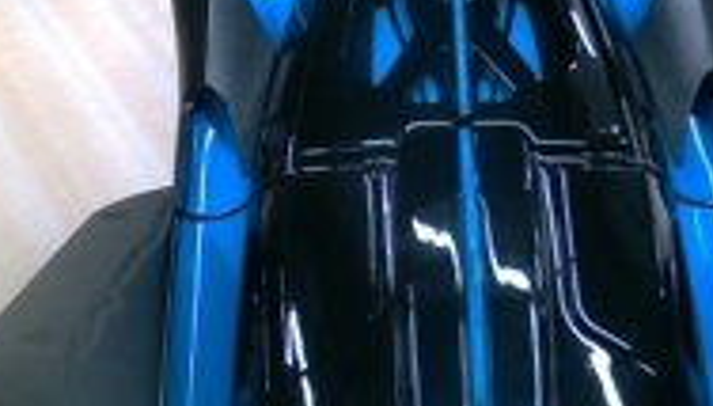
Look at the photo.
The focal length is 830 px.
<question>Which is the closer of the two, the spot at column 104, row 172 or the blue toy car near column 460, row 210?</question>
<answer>blue toy car near column 460, row 210</answer>
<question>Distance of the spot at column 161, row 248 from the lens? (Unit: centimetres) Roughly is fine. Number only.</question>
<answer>8</answer>
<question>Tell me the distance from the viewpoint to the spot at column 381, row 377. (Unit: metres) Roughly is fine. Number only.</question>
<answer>0.07</answer>
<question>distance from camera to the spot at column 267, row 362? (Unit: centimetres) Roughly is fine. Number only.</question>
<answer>7</answer>
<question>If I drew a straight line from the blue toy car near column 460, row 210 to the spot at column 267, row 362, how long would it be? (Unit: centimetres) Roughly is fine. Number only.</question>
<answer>2</answer>
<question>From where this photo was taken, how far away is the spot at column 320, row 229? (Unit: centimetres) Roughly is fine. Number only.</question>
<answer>7</answer>
